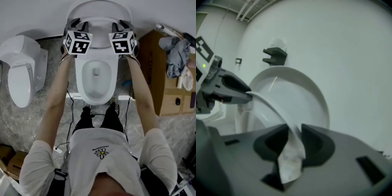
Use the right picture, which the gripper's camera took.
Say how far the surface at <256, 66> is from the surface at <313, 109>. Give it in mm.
717 millimeters

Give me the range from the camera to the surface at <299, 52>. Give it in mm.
298 millimeters

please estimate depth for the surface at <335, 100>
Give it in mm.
262 millimeters

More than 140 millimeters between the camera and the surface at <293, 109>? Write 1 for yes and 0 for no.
1

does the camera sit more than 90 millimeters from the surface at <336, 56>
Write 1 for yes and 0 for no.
1

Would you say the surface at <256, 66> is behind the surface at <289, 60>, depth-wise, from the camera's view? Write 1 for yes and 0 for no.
1

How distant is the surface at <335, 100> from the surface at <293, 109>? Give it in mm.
233 millimeters

